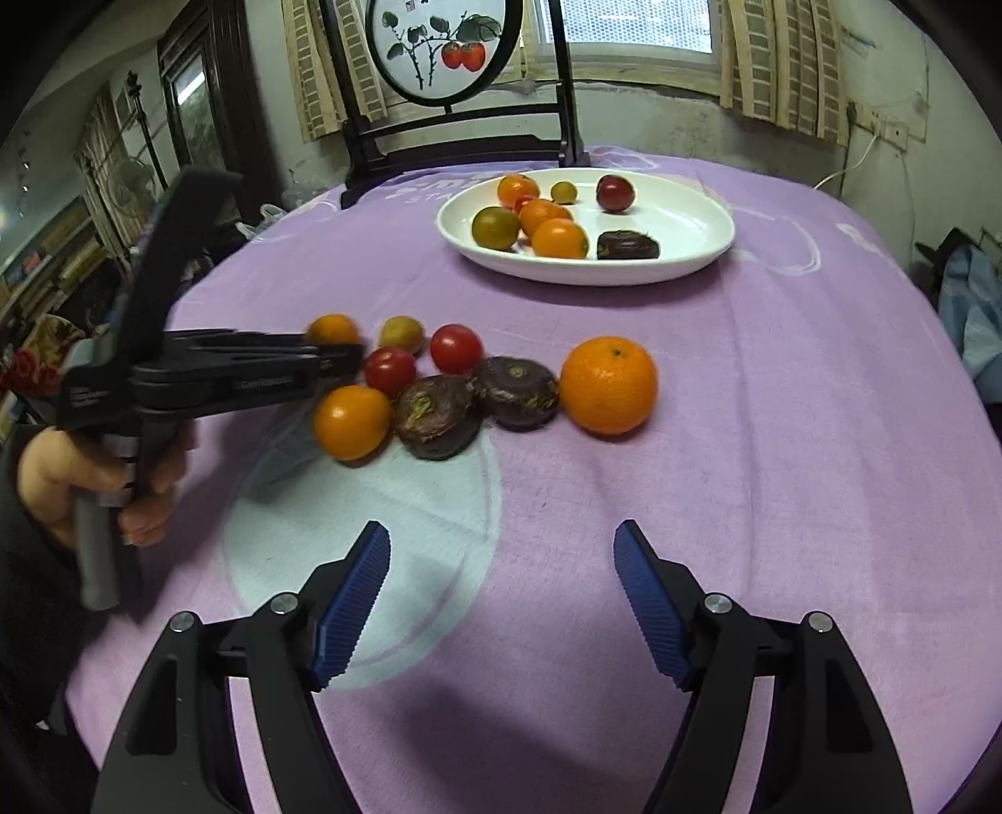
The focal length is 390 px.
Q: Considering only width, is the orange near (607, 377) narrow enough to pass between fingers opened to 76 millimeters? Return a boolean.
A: True
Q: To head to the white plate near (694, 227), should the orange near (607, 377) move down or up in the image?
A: Up
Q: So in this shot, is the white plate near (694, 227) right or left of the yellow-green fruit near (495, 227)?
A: Right
